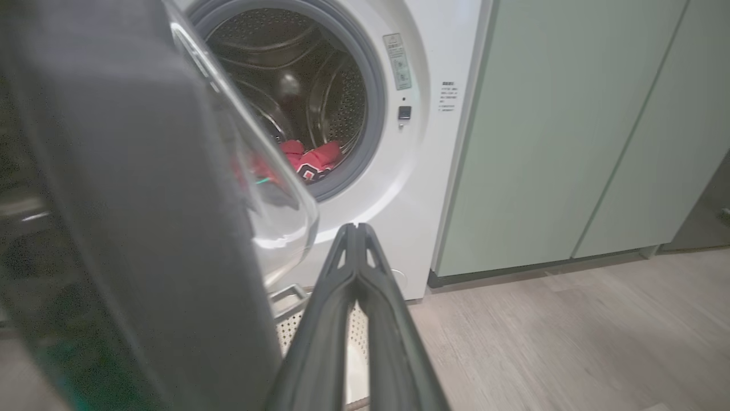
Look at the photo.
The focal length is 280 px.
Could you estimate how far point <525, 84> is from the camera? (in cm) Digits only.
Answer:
49.3
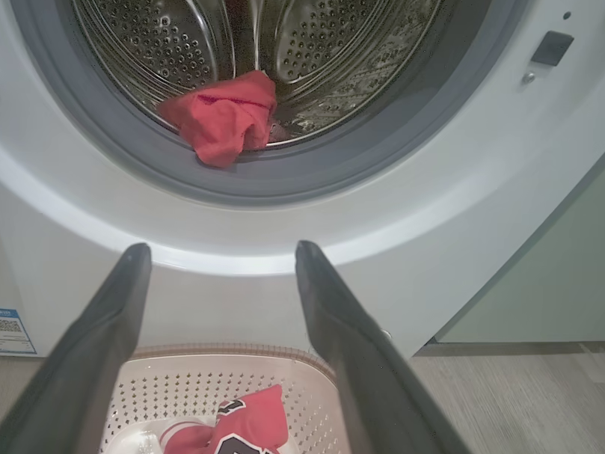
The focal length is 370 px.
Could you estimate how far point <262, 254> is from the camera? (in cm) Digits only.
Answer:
39.6
